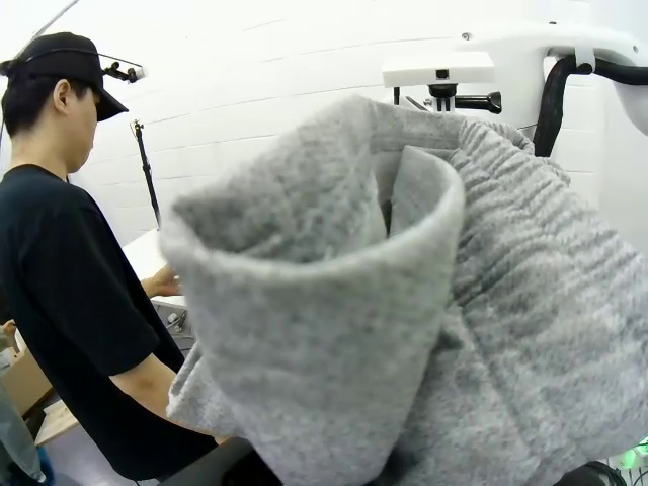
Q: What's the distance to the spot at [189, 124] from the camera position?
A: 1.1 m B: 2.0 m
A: B: 2.0 m
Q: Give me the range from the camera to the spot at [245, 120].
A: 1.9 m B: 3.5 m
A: A: 1.9 m
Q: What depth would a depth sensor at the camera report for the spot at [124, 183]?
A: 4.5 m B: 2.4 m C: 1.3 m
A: B: 2.4 m
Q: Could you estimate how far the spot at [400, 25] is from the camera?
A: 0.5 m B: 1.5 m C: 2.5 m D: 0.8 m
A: B: 1.5 m
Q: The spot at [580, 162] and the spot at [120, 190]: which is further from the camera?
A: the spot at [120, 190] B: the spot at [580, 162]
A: A: the spot at [120, 190]
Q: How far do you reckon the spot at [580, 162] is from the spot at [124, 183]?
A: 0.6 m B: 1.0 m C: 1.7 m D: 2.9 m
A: D: 2.9 m
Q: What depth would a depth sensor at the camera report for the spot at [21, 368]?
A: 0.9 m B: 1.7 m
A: B: 1.7 m
